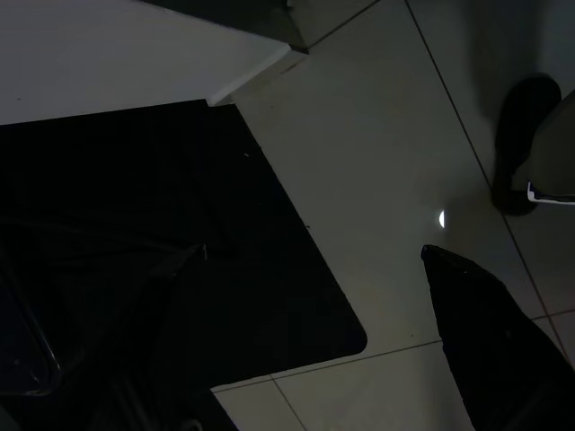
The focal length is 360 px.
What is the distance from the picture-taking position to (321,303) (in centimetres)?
75.7

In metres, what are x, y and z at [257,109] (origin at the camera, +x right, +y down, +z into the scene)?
(-0.053, -0.187, 0.629)

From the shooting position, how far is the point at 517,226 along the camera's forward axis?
1.935ft

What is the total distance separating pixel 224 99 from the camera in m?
0.574

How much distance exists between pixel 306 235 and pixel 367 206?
0.132 meters

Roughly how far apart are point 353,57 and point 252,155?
24.2 centimetres

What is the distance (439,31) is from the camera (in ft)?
1.681

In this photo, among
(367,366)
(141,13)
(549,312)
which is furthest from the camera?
(367,366)

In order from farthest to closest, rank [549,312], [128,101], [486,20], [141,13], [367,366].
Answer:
[367,366]
[549,312]
[486,20]
[128,101]
[141,13]

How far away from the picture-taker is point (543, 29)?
1.568 ft

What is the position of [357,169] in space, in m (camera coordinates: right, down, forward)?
(0.120, -0.083, 0.625)

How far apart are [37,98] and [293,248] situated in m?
0.531

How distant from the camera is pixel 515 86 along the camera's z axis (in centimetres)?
51.2

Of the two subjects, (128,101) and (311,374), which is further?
(311,374)

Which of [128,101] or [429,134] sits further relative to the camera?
[429,134]

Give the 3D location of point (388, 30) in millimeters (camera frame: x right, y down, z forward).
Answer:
(149, -277, 529)

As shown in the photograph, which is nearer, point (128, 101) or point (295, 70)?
point (128, 101)

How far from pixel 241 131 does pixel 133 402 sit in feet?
2.038

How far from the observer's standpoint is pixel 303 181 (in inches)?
26.07

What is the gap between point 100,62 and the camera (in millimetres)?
242

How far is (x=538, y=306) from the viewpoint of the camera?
0.637m

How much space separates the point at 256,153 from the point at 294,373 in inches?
21.15

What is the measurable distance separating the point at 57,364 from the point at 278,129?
0.464m
